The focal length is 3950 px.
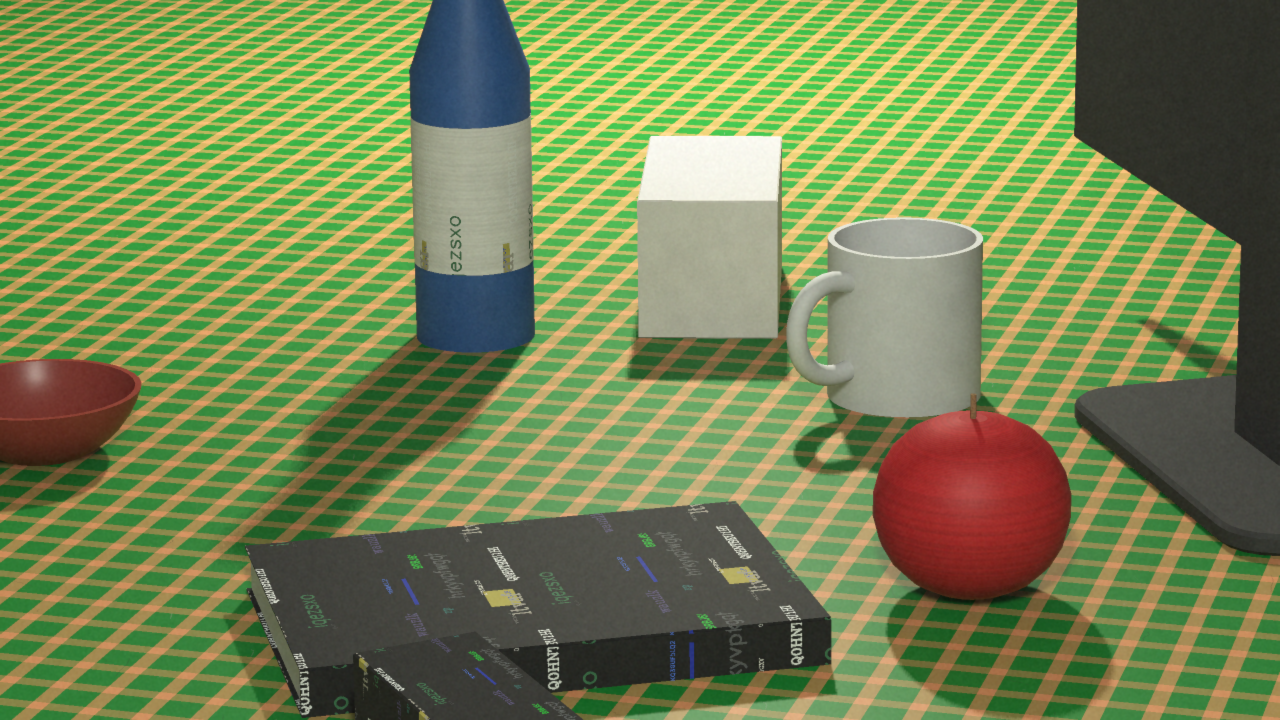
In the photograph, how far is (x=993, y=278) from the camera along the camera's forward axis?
2096mm

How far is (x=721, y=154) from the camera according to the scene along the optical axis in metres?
2.06

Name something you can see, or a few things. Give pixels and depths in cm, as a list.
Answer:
- bowl (61,408): 186.2 cm
- book (543,600): 158.4 cm

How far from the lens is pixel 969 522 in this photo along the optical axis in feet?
5.23

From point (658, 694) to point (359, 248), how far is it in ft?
2.21

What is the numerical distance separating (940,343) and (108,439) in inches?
15.40

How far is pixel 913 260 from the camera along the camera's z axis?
184.7 centimetres

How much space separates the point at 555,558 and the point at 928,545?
0.15 metres

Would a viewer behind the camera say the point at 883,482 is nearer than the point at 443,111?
Yes

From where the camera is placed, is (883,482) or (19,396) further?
(19,396)

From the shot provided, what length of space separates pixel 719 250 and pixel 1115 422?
251mm

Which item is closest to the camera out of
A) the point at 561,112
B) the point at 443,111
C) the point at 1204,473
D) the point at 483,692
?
the point at 483,692

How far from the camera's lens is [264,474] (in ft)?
5.90

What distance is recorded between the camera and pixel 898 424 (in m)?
1.86

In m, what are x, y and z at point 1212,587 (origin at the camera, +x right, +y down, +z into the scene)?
(0.238, 0.095, 1.647)

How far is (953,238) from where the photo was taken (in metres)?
1.91

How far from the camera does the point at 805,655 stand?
1564mm

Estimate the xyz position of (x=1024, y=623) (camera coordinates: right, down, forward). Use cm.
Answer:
(15.6, 10.7, 160.9)
